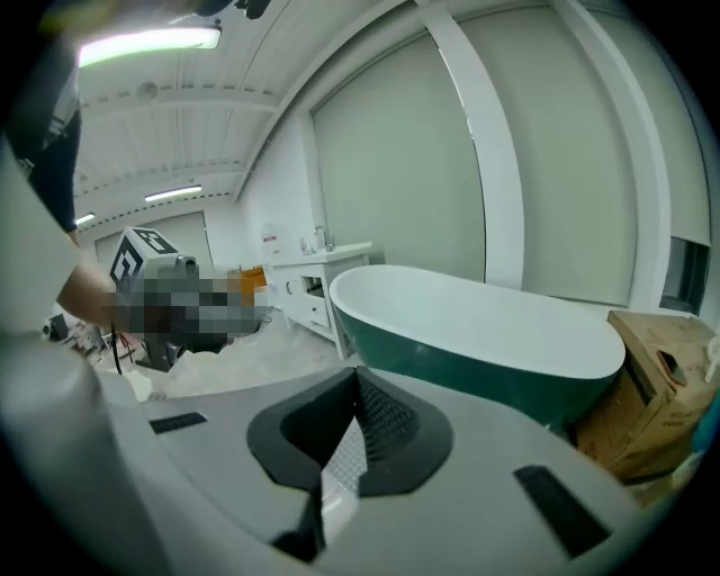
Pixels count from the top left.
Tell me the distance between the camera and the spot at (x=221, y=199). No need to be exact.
388 centimetres
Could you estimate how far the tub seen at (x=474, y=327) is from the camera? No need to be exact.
82 centimetres
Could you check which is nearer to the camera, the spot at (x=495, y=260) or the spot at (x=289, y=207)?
the spot at (x=495, y=260)
